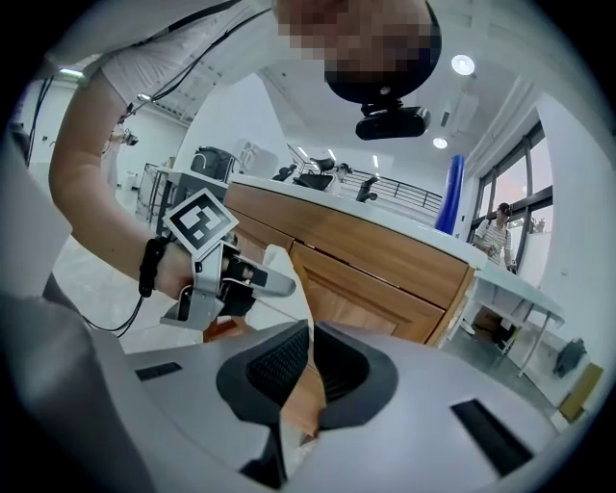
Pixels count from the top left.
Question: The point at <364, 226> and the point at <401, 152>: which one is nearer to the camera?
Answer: point at <364, 226>

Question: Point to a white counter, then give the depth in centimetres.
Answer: <386, 219>, 22 centimeters

